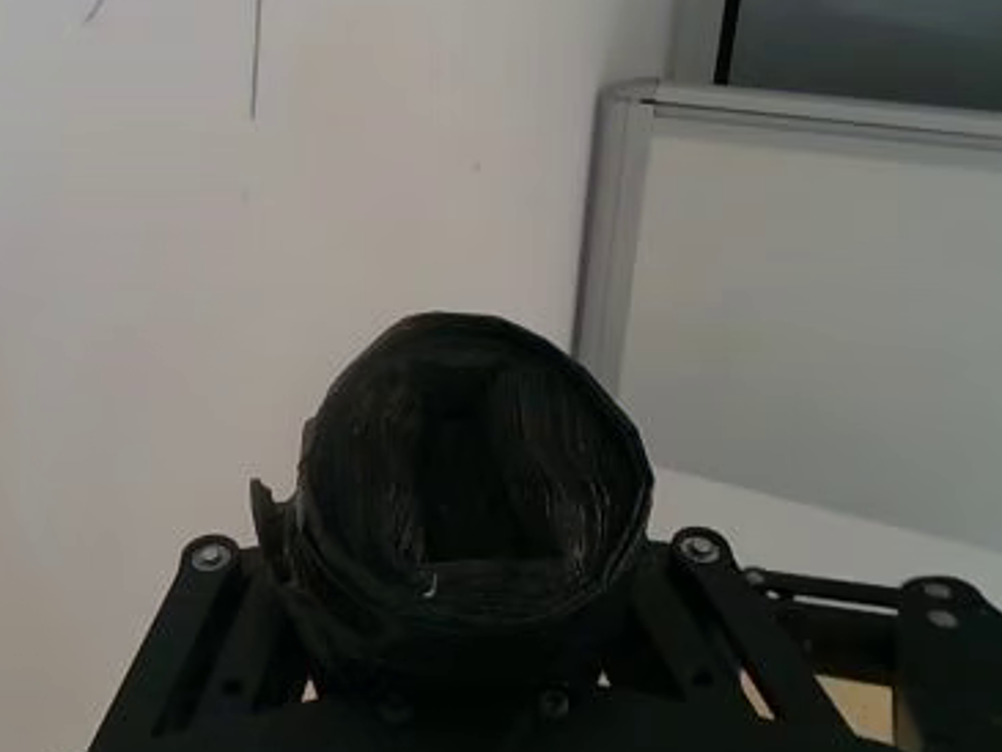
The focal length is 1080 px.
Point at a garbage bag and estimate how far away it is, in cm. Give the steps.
Pixel: (470, 489)
Edges: (452, 314), (452, 695)
Apparent size = 695 − 314 = 381 px
True size ≈ 5.0 cm
Distance from the camera = focal length × true size ÷ apparent size = 1080 × 5.0 ÷ 381 = 14.2 cm
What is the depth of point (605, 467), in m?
0.14
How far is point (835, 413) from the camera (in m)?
1.00
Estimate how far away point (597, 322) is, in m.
1.05
